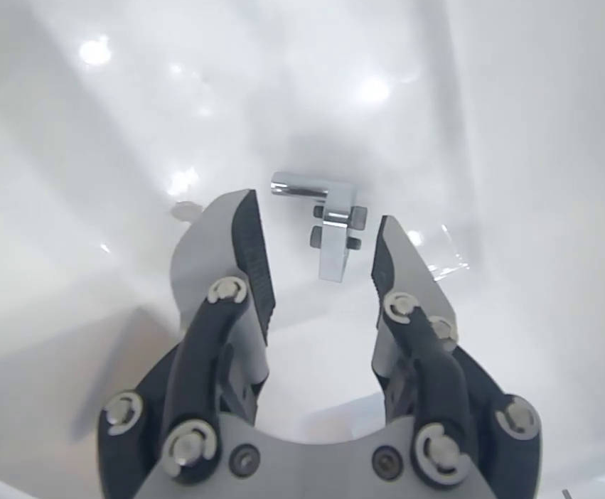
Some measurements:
Which of the spot at x=282, y=312 and the small shiny metal bracket seen at x=336, y=245 is at the greater distance from the camera?
A: the small shiny metal bracket seen at x=336, y=245
B: the spot at x=282, y=312
Answer: B
am i right that the spot at x=547, y=185 is further from camera than the white tray seen at x=63, y=60
A: No
B: Yes
Answer: B
The spot at x=539, y=3 vs the spot at x=411, y=339: is the first one farther from the camera?
A: No
B: Yes
Answer: B
Measure how far the white tray seen at x=63, y=60 and the small shiny metal bracket seen at x=336, y=245 are from each other.
A: 26.6 centimeters
B: 11.7 centimeters
C: 17.7 centimeters
Answer: B
The spot at x=361, y=214 — depth?
A: 7.2 centimeters
B: 14.2 centimeters
C: 28.0 centimeters
Answer: B
Tell me how far it is between the spot at x=8, y=2 and the spot at x=534, y=207.
A: 41.6 centimeters
B: 22.3 centimeters
C: 77.5 centimeters
D: 12.0 centimeters
Answer: B
